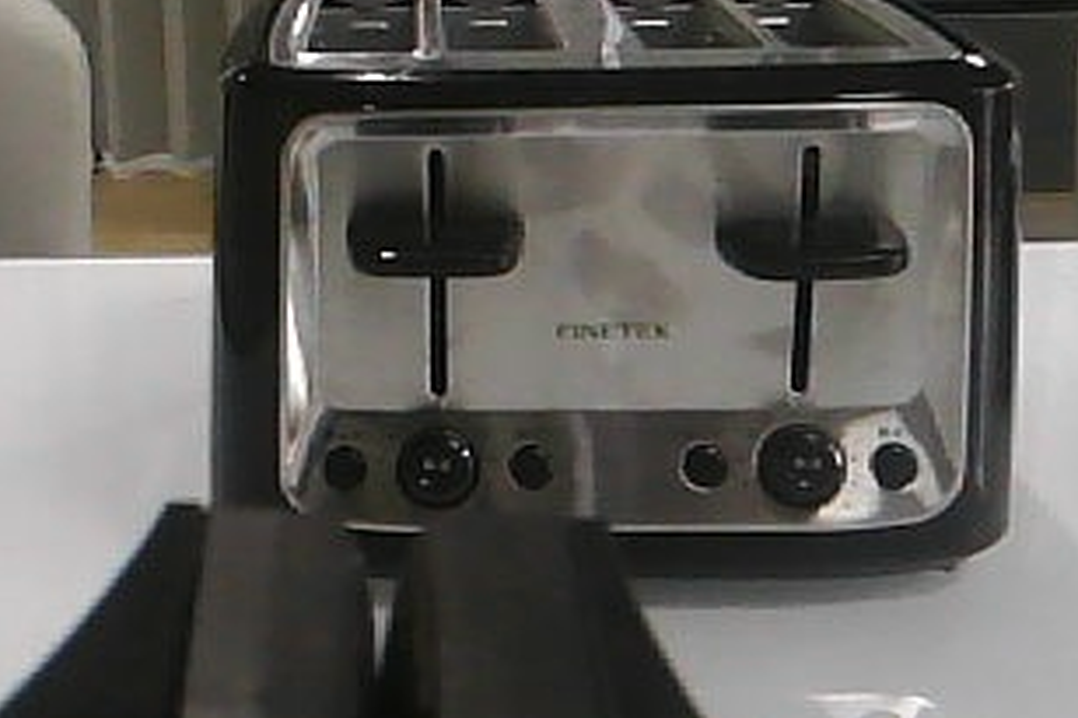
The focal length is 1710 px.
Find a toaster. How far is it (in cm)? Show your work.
Position in the image: (631, 250)
Endpoints: (220, 261), (1014, 275)
Apparent size = sqrt((1014 - 220)**2 + (275 - 261)**2) = 794 px
Real size ~ 24.8 cm
Distance from the camera = focal length * real size / apparent size = 1710 * 24.8 / 794 = 53.4 cm
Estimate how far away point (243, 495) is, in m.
0.56
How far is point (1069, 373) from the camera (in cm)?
75.6
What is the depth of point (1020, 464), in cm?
66.5
